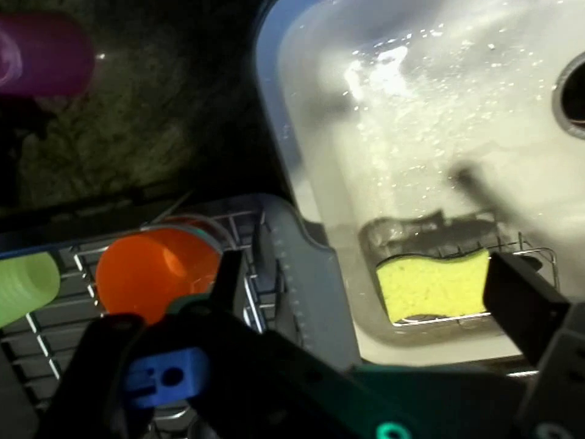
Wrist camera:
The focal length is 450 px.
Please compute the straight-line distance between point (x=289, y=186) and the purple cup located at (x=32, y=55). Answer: Roughly 23.5 cm.
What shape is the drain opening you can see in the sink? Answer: Round
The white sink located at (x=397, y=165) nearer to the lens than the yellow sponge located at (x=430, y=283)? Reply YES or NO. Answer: NO.
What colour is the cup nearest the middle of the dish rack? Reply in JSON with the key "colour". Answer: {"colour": "orange"}
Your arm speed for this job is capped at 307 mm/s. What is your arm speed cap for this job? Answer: 307 mm/s
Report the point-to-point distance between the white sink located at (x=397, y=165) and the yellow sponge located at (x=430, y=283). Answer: Roughly 19.0 cm.
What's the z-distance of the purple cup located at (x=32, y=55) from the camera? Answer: Roughly 33.8 cm.
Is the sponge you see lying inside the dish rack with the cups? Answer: No, it's in the sink's wire holder.
